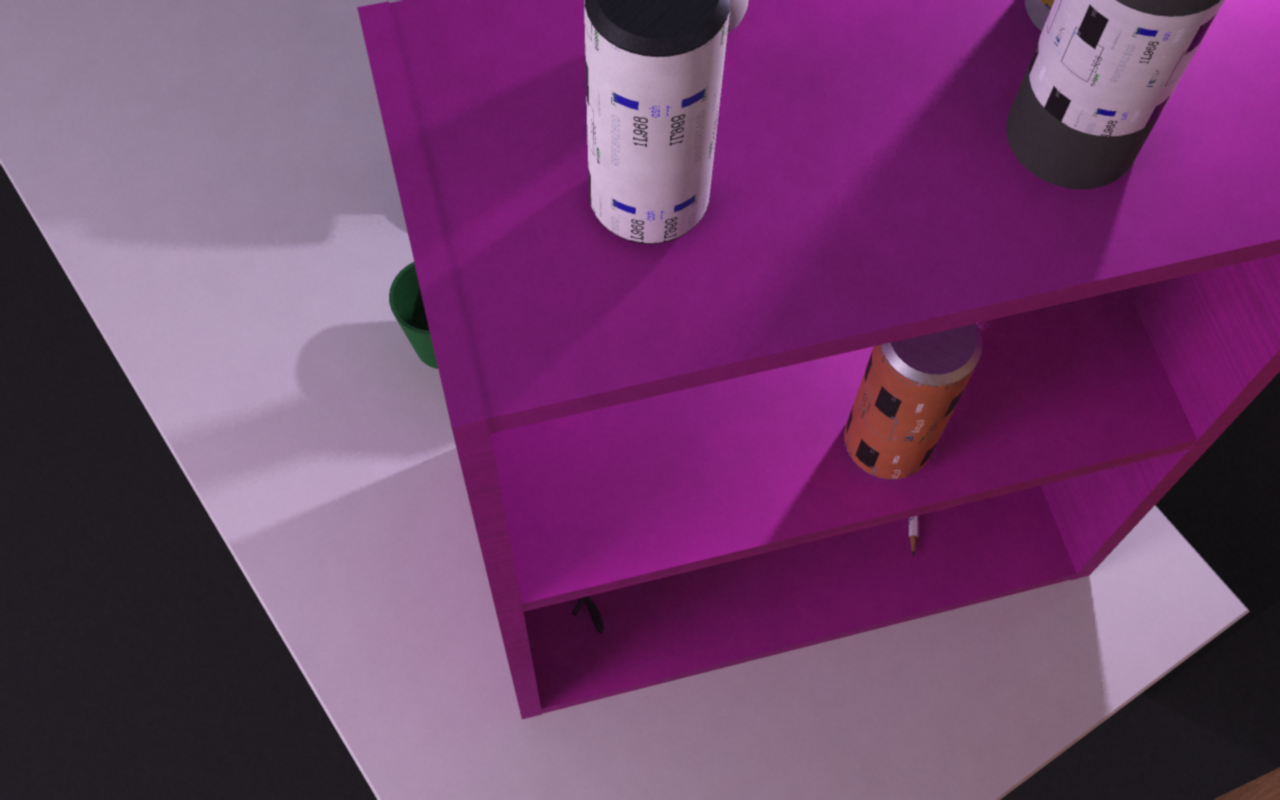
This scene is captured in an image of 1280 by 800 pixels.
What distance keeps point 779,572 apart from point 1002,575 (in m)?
0.169

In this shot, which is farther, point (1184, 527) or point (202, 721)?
point (202, 721)

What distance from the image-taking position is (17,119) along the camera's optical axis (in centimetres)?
127.3

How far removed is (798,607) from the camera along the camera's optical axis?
3.530 ft

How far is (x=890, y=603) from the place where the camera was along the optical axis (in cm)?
107.9

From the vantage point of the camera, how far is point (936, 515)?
1.110 meters

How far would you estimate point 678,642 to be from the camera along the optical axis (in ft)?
3.486

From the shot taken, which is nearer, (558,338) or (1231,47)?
(558,338)

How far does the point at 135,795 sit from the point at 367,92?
1.083 metres

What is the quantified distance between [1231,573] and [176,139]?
1.220 meters

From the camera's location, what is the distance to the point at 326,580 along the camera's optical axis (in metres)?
1.094

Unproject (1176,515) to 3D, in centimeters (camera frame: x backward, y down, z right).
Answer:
(-167.3, 13.4, 62.4)

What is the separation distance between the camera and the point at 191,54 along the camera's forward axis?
1.307 metres

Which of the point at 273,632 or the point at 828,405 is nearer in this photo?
the point at 828,405

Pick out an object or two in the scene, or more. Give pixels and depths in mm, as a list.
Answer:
- can [909,400]: 754 mm

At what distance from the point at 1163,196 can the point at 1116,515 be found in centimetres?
40.8

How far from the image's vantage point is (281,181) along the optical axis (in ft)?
4.100

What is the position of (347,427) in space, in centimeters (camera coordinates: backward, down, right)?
(-115.0, 2.2, -23.4)
